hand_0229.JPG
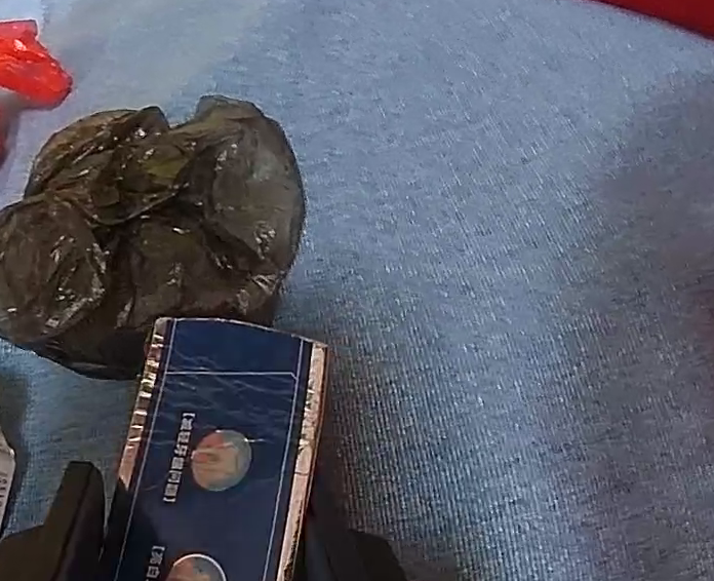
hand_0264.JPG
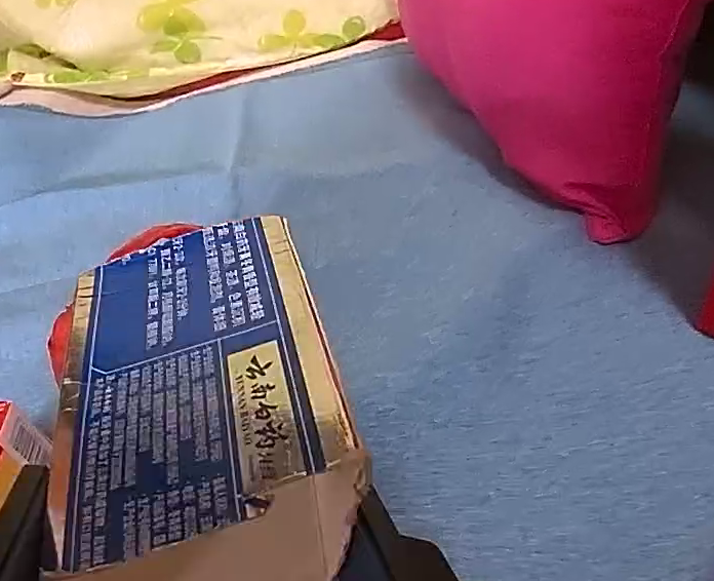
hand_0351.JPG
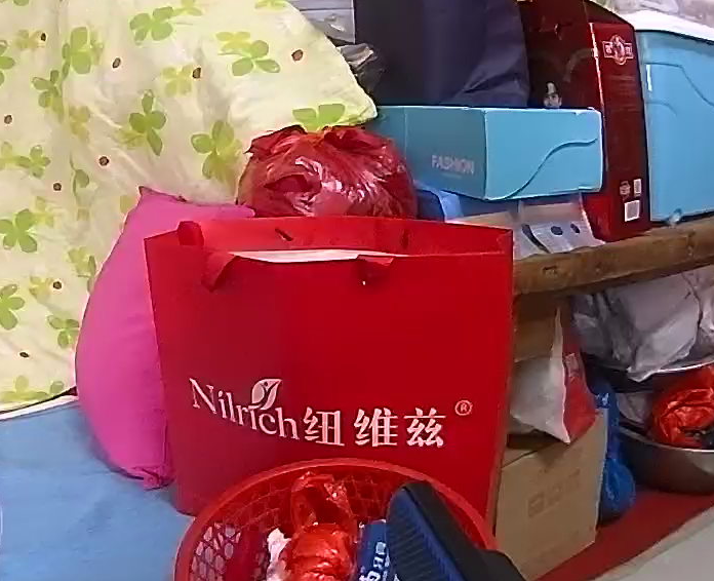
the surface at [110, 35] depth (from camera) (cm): 100.4
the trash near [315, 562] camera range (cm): 46.2
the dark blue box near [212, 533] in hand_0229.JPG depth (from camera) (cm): 9.9
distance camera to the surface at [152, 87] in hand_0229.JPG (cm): 25.9
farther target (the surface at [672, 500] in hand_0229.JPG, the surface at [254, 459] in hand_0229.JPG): surface at [672, 500] in hand_0229.JPG
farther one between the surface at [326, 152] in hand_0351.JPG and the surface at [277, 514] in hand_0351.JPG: surface at [326, 152] in hand_0351.JPG
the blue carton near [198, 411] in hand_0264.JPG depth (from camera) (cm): 11.0
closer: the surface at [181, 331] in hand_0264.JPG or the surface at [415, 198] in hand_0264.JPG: surface at [181, 331] in hand_0264.JPG
